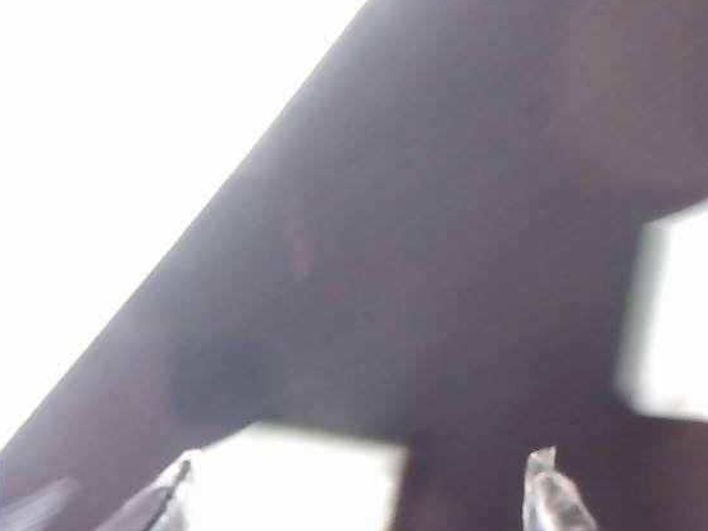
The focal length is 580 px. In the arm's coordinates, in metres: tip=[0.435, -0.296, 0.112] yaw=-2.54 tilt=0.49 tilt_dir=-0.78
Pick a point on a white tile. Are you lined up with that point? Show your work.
White tile: at (304, 488)
Where the gripper would land: (404, 387)
Gap right in the image ≈ -0.027 m
Gap up in the image ≈ -0.029 m
Image right, in the arm's axes = (cos(yaw), sin(yaw)) = (cos(-2.54), sin(-2.54)) = (-0.824, -0.566)
Image up, in the arm's axes = (-sin(yaw), cos(yaw)) = (0.566, -0.824)
Move = gap right × image right + gap up × image up = -0.027 × (-0.824, -0.566) + (-0.029) × (0.566, -0.824) = (0.006, 0.039) m
Goal = tip + move = (0.435, -0.296) + (0.006, 0.039) = (0.441, -0.257) m
Distance to move = √(0.006² + 0.039²) = 0.039 m
Lined up (within 0.02 m)? 0.039 ≥ 0.02, so no
